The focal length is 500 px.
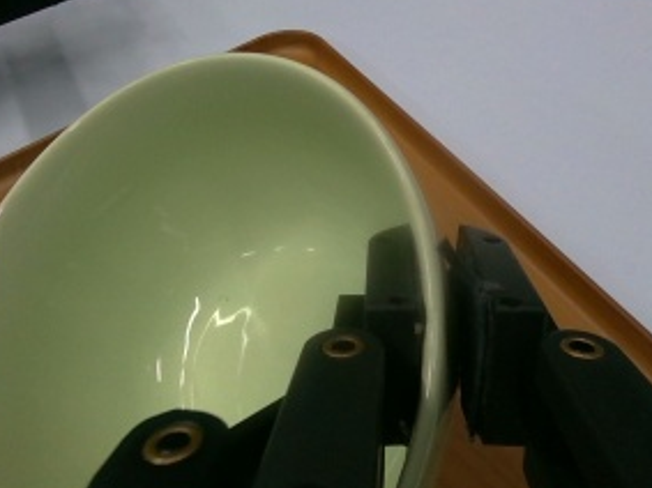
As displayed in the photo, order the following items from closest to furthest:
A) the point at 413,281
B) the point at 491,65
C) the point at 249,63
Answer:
the point at 413,281 < the point at 249,63 < the point at 491,65

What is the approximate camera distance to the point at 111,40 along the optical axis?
41.9cm

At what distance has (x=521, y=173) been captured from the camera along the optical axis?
25.5cm

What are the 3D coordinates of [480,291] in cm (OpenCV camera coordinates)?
(2.5, 0.8, 7.7)

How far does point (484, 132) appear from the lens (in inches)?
10.93

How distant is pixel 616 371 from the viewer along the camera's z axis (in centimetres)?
6.0

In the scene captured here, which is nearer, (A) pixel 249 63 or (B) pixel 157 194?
(A) pixel 249 63

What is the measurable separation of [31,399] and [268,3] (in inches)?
13.82

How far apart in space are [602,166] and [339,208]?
0.544ft

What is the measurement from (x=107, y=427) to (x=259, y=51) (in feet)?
0.876

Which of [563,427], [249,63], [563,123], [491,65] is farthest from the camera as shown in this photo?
[491,65]

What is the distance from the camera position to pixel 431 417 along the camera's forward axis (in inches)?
2.91

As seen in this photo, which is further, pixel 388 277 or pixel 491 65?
pixel 491 65

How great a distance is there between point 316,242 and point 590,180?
160mm

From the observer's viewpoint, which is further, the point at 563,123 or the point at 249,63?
the point at 563,123

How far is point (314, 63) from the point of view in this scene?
1.122 feet

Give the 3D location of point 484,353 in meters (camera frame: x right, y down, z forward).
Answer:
(0.024, 0.016, 0.073)

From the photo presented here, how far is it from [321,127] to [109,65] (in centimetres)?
32.1

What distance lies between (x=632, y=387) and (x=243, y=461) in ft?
0.162

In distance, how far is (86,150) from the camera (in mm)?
160

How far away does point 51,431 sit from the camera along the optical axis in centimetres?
15.4

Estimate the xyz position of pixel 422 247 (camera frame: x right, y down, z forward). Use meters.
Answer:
(0.017, 0.001, 0.088)

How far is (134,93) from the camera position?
0.495 feet
